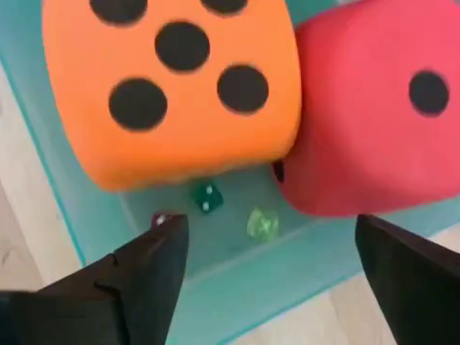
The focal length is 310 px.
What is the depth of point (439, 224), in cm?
19.8
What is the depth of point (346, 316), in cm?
18.1
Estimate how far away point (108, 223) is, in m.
0.161
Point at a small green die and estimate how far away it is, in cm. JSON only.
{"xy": [206, 193], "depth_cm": 17.1}
